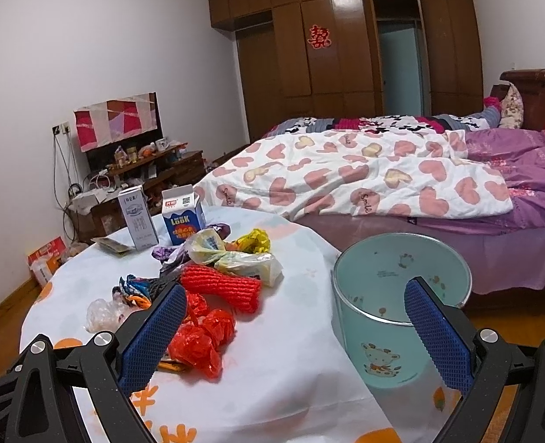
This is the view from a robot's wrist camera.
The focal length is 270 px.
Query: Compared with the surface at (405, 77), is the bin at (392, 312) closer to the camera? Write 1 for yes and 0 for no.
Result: 1
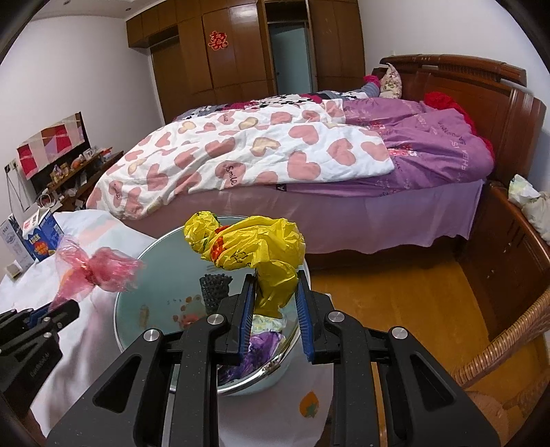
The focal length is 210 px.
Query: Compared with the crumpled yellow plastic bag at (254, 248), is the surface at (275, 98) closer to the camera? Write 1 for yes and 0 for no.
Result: 0
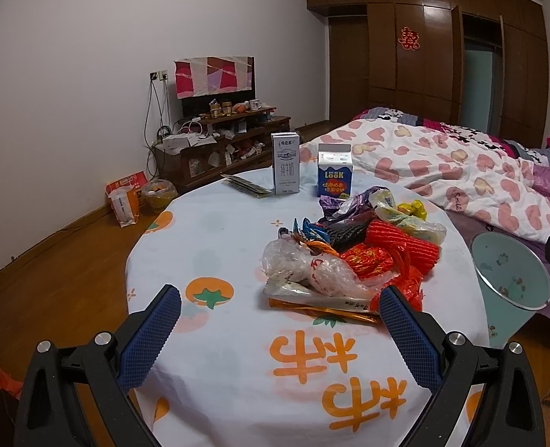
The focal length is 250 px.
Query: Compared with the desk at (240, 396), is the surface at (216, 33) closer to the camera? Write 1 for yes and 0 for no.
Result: 0
